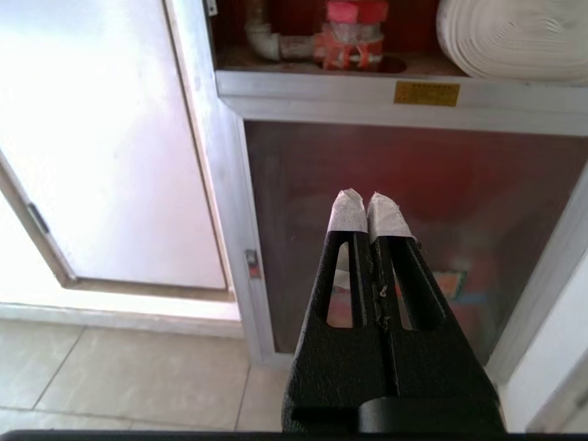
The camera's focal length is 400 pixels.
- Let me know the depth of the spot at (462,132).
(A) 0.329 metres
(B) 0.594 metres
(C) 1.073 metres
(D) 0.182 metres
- (B) 0.594 metres
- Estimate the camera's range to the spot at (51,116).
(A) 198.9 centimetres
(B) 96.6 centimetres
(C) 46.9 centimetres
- (B) 96.6 centimetres
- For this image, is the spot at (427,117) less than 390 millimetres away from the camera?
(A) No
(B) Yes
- (A) No
